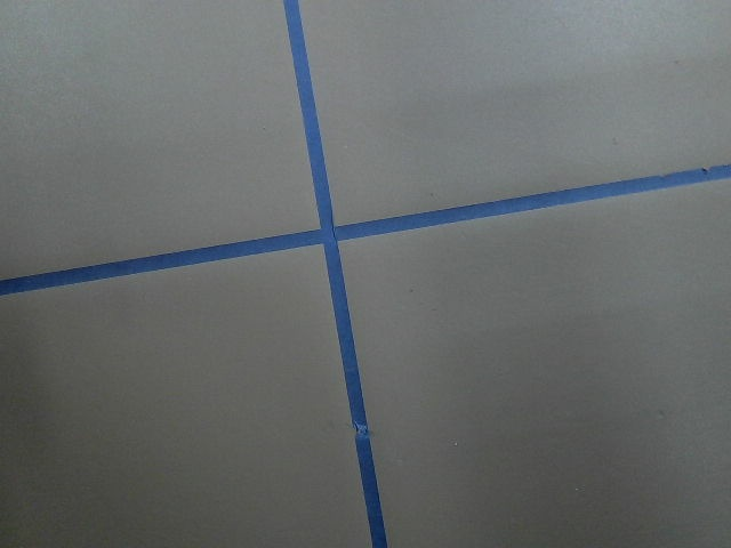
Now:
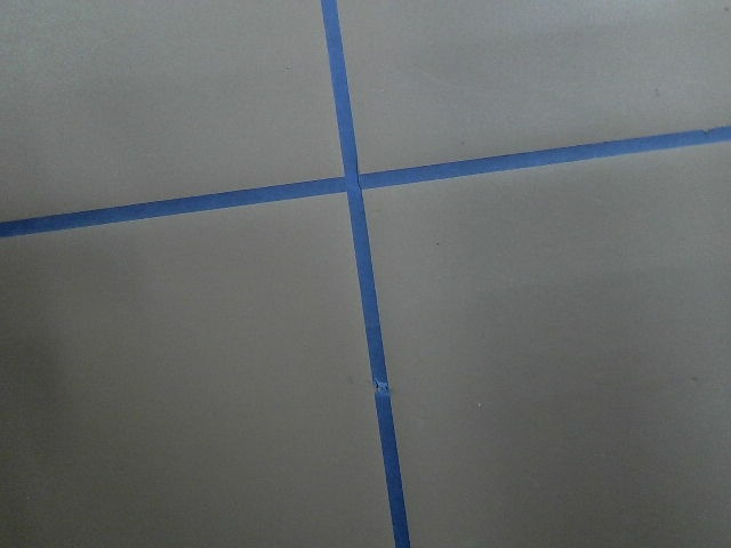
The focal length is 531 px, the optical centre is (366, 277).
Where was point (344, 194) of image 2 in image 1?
[320, 246]
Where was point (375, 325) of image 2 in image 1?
[353, 370]
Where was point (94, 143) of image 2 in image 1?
[81, 204]
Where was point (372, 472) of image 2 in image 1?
[355, 511]
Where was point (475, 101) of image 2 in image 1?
[443, 154]
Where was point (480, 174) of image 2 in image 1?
[449, 223]
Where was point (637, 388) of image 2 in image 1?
[607, 423]
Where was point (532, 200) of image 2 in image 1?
[500, 246]
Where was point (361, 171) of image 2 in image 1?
[336, 224]
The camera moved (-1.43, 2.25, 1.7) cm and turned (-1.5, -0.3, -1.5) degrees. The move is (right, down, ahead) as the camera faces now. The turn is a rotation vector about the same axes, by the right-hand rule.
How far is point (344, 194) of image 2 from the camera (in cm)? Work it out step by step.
In image 1: (320, 246)
Lens distortion: small
With the camera's turn undone = (320, 246) rotated by (1.5, 0.3, 1.5) degrees = (324, 231)
Disparity in y = 231 - 194 = 37 px
Pixels from centre = 231 - 277 = -46 px
Depth = (focal length * move down - pixels from centre * move ahead) / disparity = (531 * 2.25 - (-46) * 1.7) / 37 = (1194.75 - (-78.2)) / 37 = 1272.95 / 37 = 34.4 cm
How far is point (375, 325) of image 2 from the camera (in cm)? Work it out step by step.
In image 1: (353, 370)
Lens distortion: small
With the camera's turn undone = (353, 370) rotated by (1.5, 0.3, 1.5) degrees = (354, 355)
Disparity in y = 355 - 325 = 30 px
Pixels from centre = 355 - 277 = 78 px
Depth = (focal length * move down - pixels from centre * move ahead) / disparity = (531 * 2.25 - 78 * 1.7) / 30 = (1194.75 - 132.6) / 30 = 1062.15 / 30 = 35.4 cm
